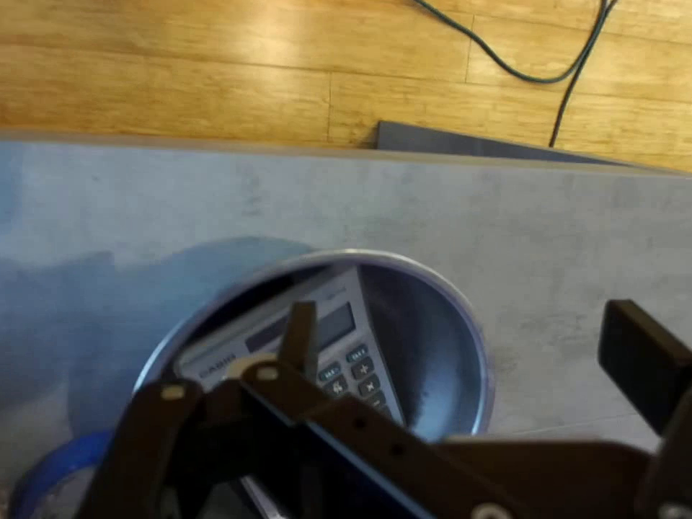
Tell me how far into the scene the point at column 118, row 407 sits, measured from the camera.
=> 12.5 inches
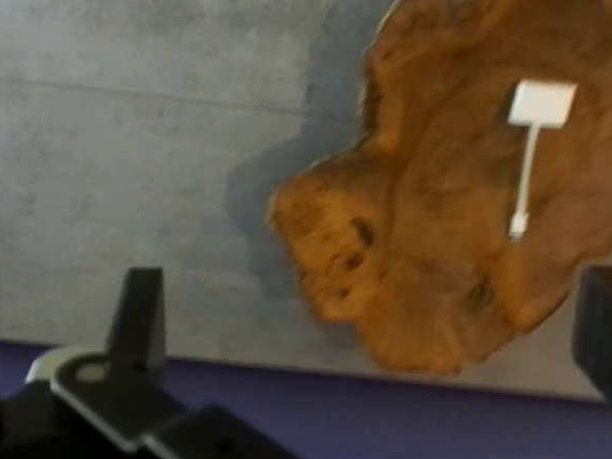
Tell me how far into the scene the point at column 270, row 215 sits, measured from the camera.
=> 21.5 inches
